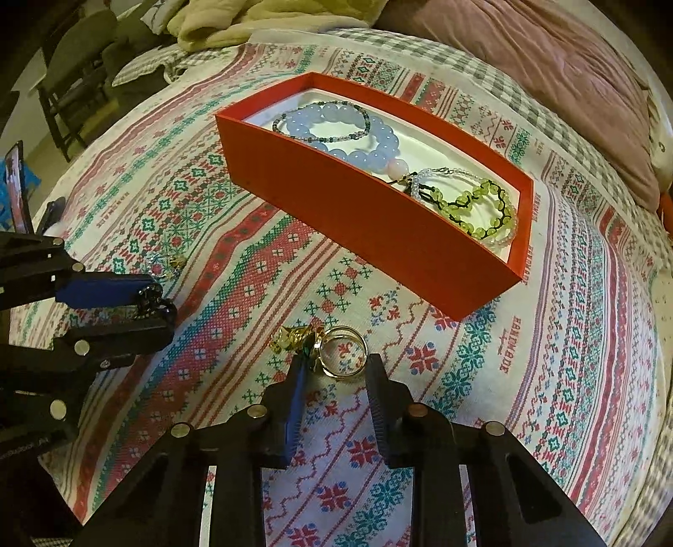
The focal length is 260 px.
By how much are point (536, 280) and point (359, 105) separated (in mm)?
177

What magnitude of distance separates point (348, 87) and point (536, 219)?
0.617 ft

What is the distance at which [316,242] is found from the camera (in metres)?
0.146

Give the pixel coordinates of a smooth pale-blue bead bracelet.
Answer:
[349,131]

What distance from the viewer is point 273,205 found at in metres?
0.153

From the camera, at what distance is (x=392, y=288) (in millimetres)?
137

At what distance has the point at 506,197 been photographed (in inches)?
4.60

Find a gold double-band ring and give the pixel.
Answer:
(343, 351)

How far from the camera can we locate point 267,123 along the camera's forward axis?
13.6cm

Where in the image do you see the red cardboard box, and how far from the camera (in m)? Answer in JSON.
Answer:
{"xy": [379, 236], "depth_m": 0.120}

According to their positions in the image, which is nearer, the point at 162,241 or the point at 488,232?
the point at 488,232

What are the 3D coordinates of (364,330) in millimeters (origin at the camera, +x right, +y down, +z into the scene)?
(14, 18, 128)

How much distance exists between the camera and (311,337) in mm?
123

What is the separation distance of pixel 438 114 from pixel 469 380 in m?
0.288

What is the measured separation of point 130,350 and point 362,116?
0.180 meters

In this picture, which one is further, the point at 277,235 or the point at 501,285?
the point at 277,235

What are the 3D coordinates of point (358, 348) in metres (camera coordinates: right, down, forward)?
(0.010, 0.026, 0.125)

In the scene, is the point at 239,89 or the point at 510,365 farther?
the point at 239,89

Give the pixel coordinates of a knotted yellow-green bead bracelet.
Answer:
(484, 211)

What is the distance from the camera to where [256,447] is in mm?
63

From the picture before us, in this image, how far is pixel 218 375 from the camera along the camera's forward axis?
0.376 feet
